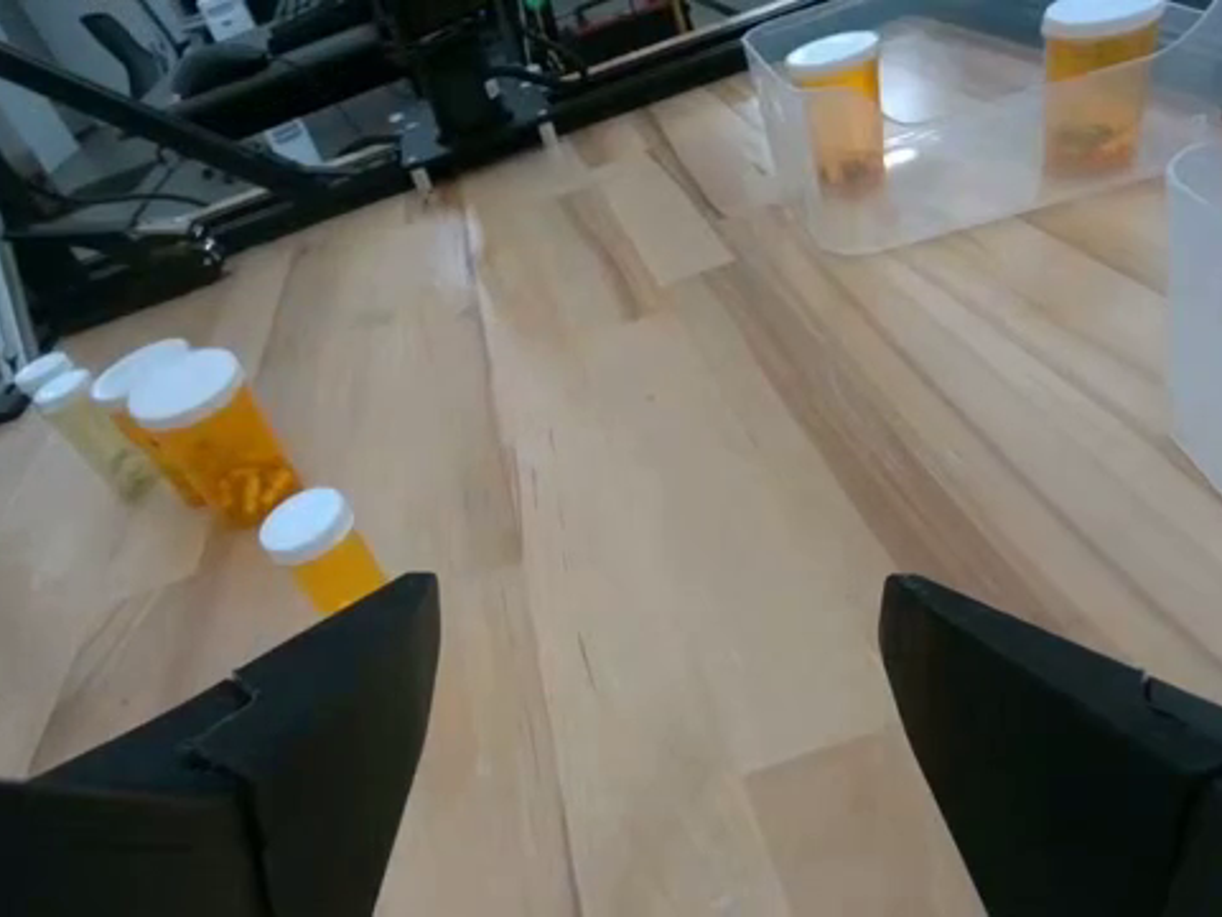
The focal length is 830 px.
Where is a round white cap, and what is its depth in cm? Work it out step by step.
Position in the image: (306, 526)
Opposite edges: (266, 552), (345, 500)
Apparent size = √((345 − 266)² + (552 − 500)²) = 95 px
True size ≈ 2.6 cm
Distance from the camera = focal length × true size / apparent size = 830 × 2.6 / 95 = 22.7 cm
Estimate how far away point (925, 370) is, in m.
0.311
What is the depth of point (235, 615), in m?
0.316
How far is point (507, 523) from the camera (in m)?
0.311
